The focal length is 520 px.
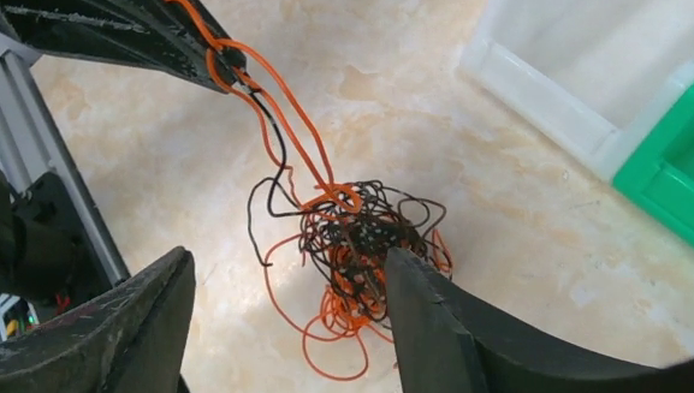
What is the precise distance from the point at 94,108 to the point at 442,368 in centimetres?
50.7

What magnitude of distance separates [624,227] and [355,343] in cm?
17.9

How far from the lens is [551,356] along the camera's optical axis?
7.5 centimetres

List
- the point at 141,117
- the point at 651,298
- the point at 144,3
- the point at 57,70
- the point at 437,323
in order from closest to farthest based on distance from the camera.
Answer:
the point at 437,323 < the point at 144,3 < the point at 651,298 < the point at 141,117 < the point at 57,70

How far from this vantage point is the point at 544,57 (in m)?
0.366

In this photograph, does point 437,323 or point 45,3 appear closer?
point 437,323

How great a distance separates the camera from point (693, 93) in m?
0.255

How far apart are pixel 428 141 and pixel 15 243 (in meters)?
0.311

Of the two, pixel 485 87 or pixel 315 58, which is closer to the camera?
pixel 485 87

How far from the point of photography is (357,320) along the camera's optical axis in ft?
1.110

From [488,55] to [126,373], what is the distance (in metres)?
0.306

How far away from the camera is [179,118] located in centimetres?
46.2

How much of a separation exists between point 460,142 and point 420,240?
8.7 centimetres

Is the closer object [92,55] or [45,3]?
[45,3]

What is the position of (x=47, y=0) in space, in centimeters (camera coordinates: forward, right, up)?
(16.5, -10.1, 6.6)

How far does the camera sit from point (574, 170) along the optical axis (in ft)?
1.111

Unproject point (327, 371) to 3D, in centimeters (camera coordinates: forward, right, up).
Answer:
(34.6, -1.3, -11.6)

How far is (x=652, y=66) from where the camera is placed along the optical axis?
34.1 centimetres

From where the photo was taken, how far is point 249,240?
15.62 inches

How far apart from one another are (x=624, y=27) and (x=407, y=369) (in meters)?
0.329

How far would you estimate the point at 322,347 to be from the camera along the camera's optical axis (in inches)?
13.85

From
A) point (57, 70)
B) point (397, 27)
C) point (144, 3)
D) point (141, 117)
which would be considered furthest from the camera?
point (57, 70)

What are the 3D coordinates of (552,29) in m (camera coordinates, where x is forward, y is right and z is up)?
(0.372, 0.143, 0.117)
